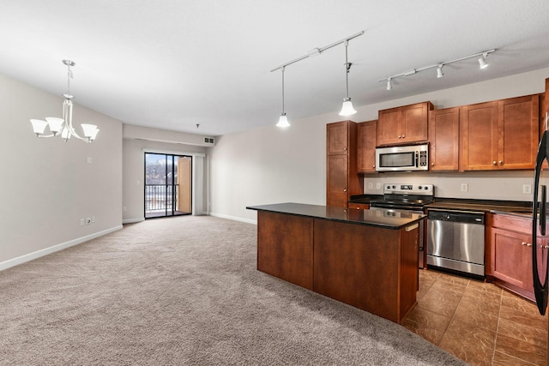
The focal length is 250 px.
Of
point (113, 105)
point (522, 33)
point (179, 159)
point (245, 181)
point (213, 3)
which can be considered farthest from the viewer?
point (179, 159)

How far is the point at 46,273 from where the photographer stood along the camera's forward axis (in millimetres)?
3186

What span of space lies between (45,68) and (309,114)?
166 inches

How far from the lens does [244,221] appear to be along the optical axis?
7105 mm

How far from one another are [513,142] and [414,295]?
91.1 inches

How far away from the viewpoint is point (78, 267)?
3436 millimetres

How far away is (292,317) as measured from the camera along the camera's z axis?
223cm

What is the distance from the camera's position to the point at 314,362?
5.53 feet

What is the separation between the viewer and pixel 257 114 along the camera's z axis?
17.4 feet

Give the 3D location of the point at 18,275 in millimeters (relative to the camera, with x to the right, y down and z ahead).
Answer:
(-3228, 1168, 3117)

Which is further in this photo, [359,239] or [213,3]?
[359,239]

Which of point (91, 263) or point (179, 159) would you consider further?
point (179, 159)

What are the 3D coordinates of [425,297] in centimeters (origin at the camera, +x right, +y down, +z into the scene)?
(163, 123, 267)

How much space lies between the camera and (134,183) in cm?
698

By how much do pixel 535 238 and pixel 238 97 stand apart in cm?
393

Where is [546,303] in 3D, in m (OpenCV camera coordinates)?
(1.69, 0.75, 1.53)

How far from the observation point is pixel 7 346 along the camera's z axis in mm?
1813

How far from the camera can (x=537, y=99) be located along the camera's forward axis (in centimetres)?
290

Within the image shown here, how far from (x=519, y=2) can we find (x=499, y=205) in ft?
8.14

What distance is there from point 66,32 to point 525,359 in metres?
4.62

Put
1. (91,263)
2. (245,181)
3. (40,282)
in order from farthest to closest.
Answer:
(245,181) → (91,263) → (40,282)

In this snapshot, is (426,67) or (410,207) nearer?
(426,67)

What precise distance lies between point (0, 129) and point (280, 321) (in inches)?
166
